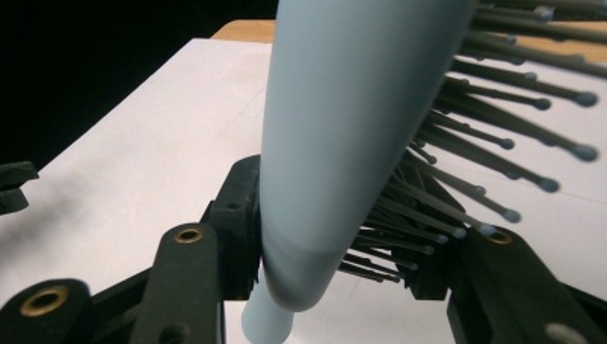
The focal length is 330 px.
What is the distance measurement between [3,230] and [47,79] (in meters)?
0.686

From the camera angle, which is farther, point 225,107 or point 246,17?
point 246,17

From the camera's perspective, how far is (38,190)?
0.461 m

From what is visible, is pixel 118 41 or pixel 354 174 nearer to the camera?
pixel 354 174

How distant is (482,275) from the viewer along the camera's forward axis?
0.207 ft

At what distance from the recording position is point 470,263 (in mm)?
68

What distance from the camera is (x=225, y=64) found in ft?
1.724

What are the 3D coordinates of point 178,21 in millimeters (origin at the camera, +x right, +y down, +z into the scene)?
(-486, -587, 1266)

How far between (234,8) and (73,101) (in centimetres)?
80.0

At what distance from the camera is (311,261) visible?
3.01 inches

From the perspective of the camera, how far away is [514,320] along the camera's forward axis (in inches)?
2.04

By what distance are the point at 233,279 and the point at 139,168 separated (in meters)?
0.392

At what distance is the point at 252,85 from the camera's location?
457 mm

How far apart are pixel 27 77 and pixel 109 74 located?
23.1 cm

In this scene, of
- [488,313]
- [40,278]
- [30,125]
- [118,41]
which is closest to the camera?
[488,313]

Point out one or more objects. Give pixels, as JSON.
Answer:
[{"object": "bristles", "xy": [511, 121]}]

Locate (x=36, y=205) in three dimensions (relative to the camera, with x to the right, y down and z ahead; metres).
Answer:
(-0.366, 0.047, 0.439)

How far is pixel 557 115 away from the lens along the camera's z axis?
272 millimetres
